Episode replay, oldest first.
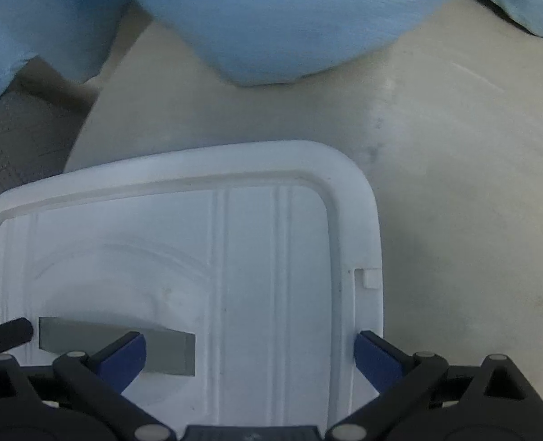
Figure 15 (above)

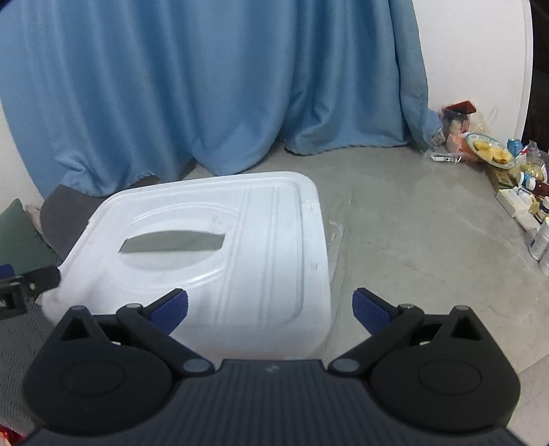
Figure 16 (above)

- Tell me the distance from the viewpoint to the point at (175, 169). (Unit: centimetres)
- 81.1 cm
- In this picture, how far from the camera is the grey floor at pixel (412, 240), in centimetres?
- 44.2 cm
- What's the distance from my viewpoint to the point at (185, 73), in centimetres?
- 63.8 cm
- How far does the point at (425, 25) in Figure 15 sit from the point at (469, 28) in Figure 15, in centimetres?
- 4.4 cm
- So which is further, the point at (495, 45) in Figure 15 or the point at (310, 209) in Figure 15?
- the point at (495, 45) in Figure 15
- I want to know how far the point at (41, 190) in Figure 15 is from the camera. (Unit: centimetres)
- 19.2 cm
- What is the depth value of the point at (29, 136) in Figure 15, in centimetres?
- 41.6 cm
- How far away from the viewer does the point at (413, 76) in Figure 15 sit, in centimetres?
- 21.8 cm
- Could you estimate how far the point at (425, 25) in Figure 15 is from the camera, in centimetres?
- 22.9 cm
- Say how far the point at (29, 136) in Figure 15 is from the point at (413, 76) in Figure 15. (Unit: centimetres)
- 51.9 cm
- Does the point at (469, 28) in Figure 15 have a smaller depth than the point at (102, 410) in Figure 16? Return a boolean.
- false
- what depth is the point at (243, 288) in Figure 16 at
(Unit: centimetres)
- 20.0 cm
